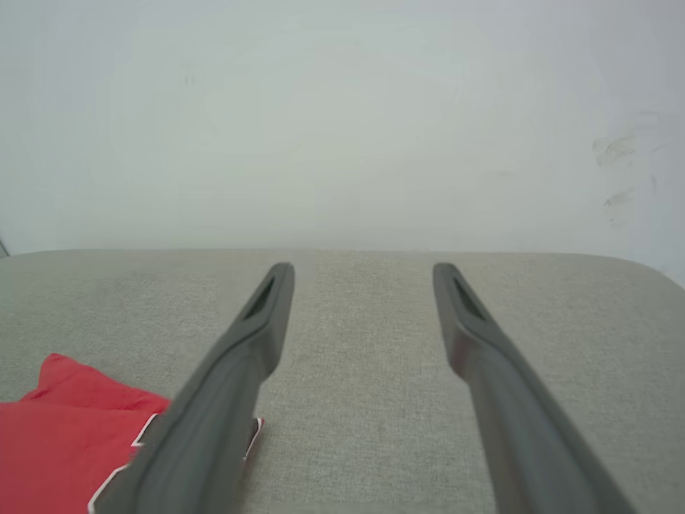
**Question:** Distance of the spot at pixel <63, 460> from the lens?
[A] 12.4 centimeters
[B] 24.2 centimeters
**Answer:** B

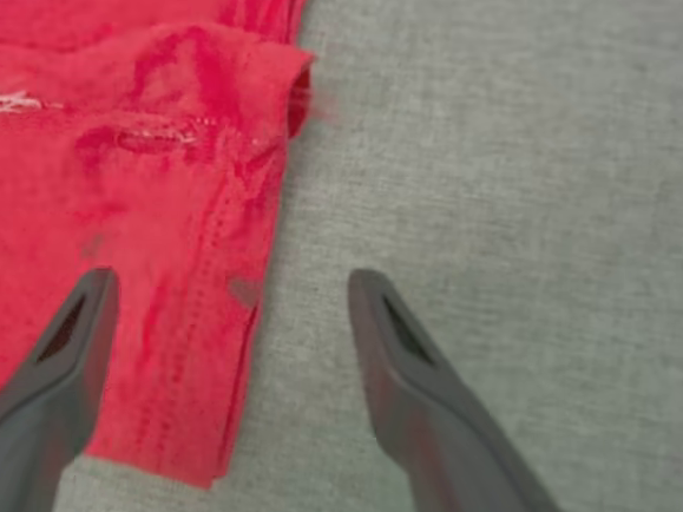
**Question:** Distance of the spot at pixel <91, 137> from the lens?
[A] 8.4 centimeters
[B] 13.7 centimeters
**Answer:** B

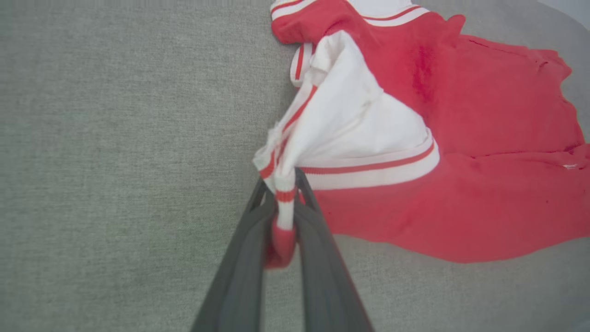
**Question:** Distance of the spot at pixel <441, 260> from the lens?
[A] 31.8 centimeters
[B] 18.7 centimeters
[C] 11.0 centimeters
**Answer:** B

